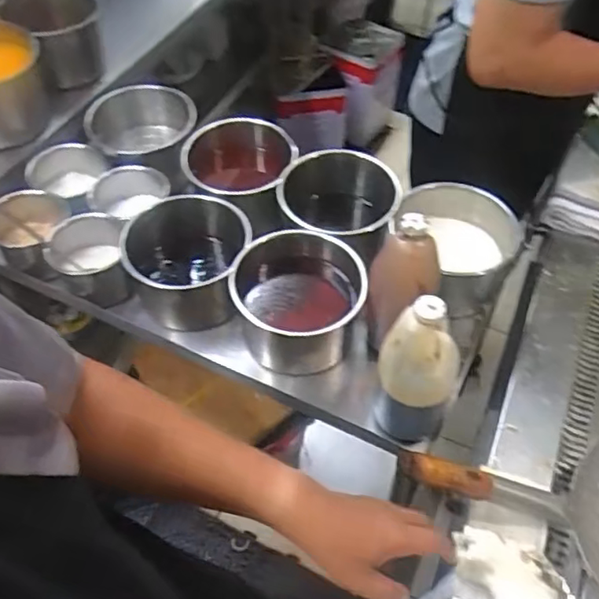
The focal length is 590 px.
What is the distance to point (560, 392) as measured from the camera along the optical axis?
0.792m

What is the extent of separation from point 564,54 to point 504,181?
50.6 centimetres

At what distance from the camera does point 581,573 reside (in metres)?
0.730

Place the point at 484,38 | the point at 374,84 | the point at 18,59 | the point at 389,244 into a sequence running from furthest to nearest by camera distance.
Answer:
the point at 374,84, the point at 18,59, the point at 484,38, the point at 389,244

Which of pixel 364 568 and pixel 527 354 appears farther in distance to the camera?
pixel 527 354

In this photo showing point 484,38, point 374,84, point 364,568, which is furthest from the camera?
point 374,84

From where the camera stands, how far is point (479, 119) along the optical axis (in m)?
1.183

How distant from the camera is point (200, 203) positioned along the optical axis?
34.66 inches

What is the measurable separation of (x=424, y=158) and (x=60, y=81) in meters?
0.777

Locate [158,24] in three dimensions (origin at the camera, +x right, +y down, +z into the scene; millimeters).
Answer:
(-321, -624, 1349)

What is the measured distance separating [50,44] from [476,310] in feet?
2.780

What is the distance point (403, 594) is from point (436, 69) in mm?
855

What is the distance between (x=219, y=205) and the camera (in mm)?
880

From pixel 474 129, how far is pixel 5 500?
3.762ft

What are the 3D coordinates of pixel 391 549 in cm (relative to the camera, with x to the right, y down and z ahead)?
(7.9, 21.6, 51.1)

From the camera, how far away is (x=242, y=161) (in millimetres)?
1063

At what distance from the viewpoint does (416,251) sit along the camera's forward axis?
27.19 inches

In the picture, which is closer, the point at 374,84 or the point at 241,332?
the point at 241,332

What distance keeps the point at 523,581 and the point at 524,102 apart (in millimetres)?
838

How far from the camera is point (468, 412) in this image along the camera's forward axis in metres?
1.580

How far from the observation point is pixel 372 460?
3.508 ft

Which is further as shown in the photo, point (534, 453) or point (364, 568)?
point (534, 453)

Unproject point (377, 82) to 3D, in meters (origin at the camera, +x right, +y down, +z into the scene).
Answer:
(0.287, -0.798, 2.180)
